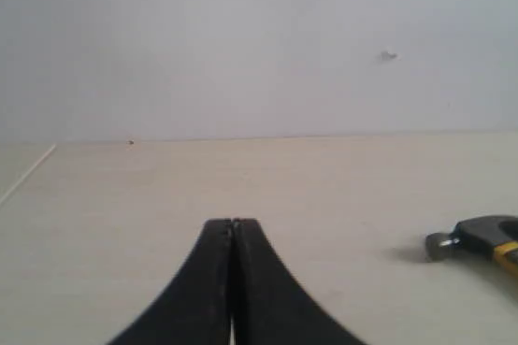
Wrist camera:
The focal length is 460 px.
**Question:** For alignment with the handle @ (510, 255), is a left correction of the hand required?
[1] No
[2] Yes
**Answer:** [1] No

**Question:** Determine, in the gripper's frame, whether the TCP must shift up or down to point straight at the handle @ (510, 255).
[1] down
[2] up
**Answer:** [1] down

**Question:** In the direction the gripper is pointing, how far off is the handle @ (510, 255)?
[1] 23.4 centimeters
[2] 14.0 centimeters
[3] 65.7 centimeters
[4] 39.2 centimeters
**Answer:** [1] 23.4 centimeters

